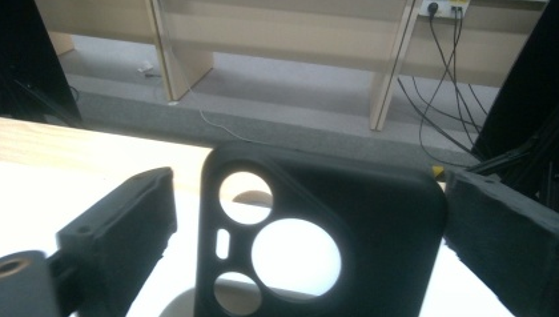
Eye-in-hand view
Any idea how far the spot at pixel x=256, y=13 is from the spot at pixel x=57, y=49? Report lengths in cm. Just the number.
176
With the black phone case at pixel x=330, y=219 as zero, what's the depth of the spot at pixel x=13, y=204? Report lengths in cm. Just the number.
18
Would you say the spot at pixel x=57, y=49 is behind the spot at pixel x=270, y=127, depth-wise, from the camera's view? Return a boolean.
true
Could you figure out which of the spot at pixel x=341, y=267 and the spot at pixel x=256, y=13 is farther away?
spot at pixel x=256, y=13
